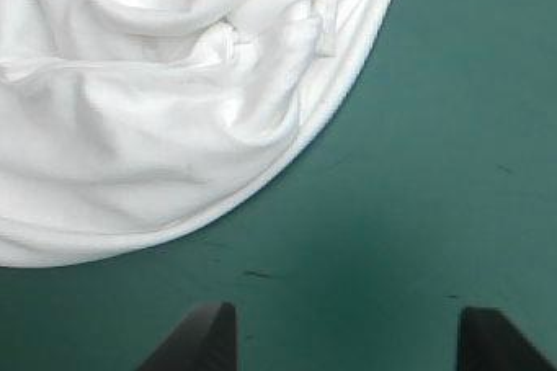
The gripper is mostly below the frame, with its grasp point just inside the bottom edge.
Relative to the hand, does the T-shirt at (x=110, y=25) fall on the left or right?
From what I can see, left.
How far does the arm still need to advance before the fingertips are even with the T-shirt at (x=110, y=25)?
Estimated 19.2 centimeters.
